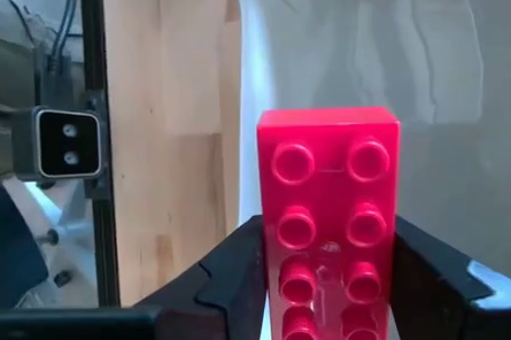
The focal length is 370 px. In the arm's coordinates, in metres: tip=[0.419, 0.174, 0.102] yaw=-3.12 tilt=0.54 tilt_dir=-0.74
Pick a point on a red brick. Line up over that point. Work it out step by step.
Red brick: pixel (330, 229)
Going straight down, the gripper lands at: (324, 230)
Error right in the image ≈ 0.008 m
Error up in the image ≈ 0.003 m
Image right, in the arm's axes = (cos(yaw), sin(yaw)) = (cos(-3.12), sin(-3.12)) = (-1.000, -0.022)
Image up, in the arm's axes = (-sin(yaw), cos(yaw)) = (0.022, -1.000)
Move = error right × image right + error up × image up = 0.008 × (-1.000, -0.022) + 0.003 × (0.022, -1.000) = (-0.008, -0.003) m
New position = tip + move = (0.419, 0.174) + (-0.008, -0.003) = (0.411, 0.171) m
Distance to move = √((-0.008)² + (-0.003)²) = 0.009 m
Lined up to begin with (within 0.02 m)? 0.009 < 0.02, so yes
